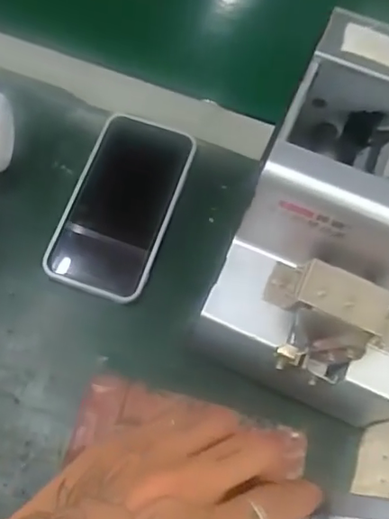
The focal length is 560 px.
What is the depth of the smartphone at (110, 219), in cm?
41.6
